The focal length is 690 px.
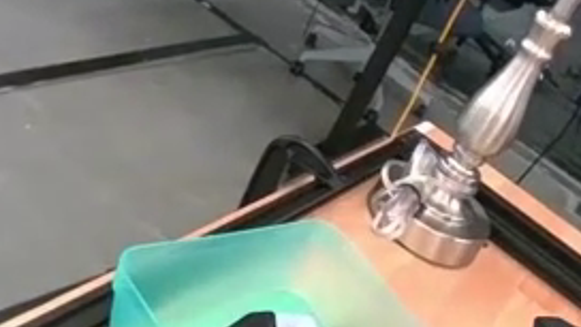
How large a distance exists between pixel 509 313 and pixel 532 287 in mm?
77

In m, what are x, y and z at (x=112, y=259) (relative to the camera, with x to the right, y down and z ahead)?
(-0.435, 0.238, 1.711)

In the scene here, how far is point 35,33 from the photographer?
94.93 inches

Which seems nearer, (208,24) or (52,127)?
(52,127)

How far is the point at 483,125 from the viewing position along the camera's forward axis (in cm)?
64.3

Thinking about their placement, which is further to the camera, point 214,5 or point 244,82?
point 214,5

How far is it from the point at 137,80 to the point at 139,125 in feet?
0.891

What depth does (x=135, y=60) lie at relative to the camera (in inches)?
100.24

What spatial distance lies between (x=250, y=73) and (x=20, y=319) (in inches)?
97.30

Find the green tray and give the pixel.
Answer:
(161,289)

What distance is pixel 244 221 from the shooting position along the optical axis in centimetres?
58.8

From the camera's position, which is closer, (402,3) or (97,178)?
(97,178)

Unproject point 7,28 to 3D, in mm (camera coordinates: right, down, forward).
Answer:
(-919, -434, 2359)

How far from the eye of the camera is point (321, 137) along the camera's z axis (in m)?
2.646

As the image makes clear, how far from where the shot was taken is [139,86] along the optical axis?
241.6cm

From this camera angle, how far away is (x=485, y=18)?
363.8 cm

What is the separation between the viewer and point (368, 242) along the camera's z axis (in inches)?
25.62

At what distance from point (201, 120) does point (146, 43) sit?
1.540 feet
